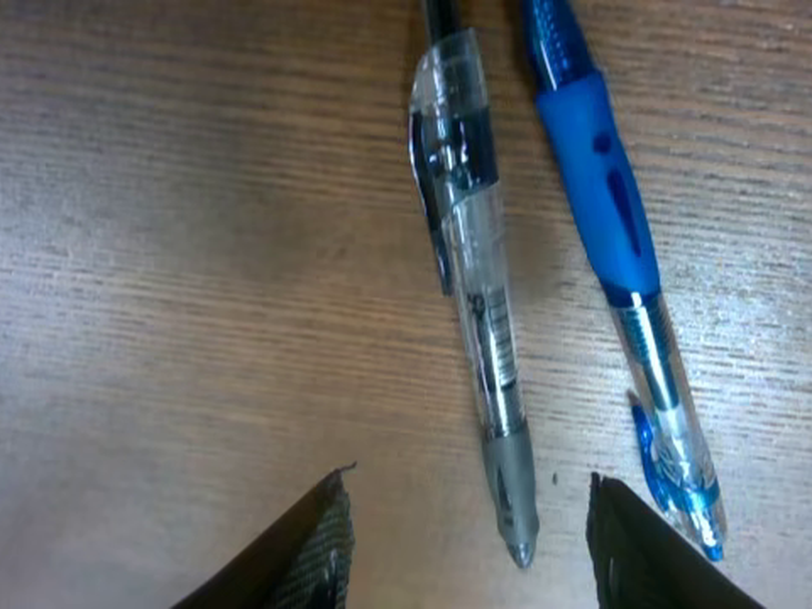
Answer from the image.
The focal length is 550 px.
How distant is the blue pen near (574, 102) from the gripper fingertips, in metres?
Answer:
0.068
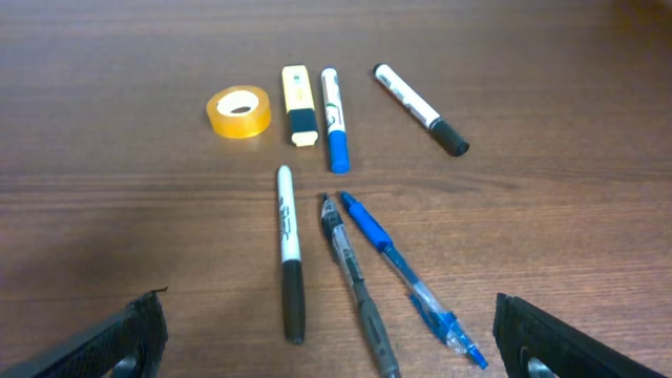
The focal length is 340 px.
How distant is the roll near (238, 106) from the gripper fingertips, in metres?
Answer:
0.253
